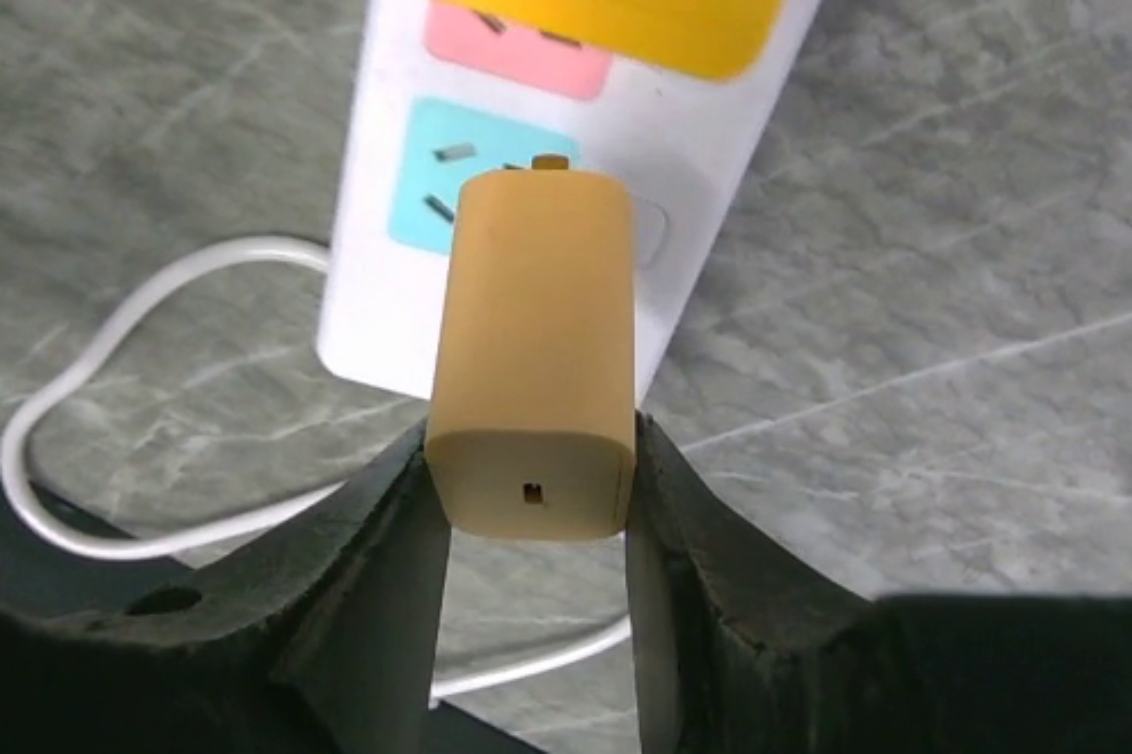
Input: If you cropped rows off the bottom of the photo one at a time, which of the white power strip near (468, 95) or the yellow plug near (530, 438) would disappear first?
A. the yellow plug
B. the white power strip
Output: A.
Input: When painting this scene from back to front, would the white power strip near (468, 95) be painted before the yellow plug near (530, 438)?
A. no
B. yes
Output: B.
